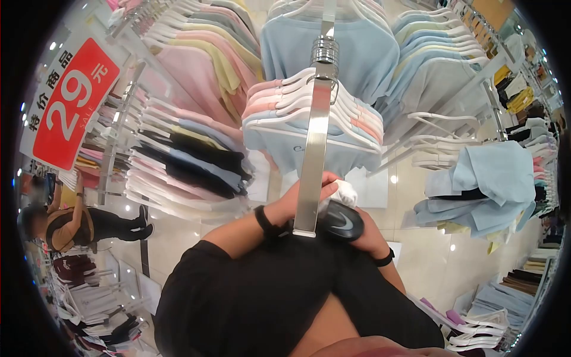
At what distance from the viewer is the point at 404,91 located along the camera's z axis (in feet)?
1.60

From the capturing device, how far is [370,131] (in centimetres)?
42.9

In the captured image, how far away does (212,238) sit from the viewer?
34.9 cm

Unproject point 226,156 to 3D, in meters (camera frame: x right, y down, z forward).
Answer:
(-0.252, -0.075, 0.665)

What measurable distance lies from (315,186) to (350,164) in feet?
1.40

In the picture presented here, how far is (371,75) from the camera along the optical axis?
0.47 metres

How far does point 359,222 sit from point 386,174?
1.28 m

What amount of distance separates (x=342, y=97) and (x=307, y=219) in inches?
11.64

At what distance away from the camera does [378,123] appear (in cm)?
43.8

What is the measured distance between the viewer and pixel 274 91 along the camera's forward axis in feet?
1.41

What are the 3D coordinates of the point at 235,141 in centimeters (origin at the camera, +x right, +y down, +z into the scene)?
(-20.9, -12.4, 63.9)

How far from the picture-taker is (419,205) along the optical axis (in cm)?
46.1

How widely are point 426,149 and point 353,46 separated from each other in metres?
0.36

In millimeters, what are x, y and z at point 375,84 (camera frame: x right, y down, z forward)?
(261, -288, 486)

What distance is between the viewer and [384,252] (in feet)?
1.20

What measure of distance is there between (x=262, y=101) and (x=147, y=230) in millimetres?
1840

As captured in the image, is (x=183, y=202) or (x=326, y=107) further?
(x=183, y=202)

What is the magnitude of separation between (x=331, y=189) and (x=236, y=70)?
0.45m

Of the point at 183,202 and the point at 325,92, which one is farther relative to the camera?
the point at 183,202

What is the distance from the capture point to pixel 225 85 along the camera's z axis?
1.742ft
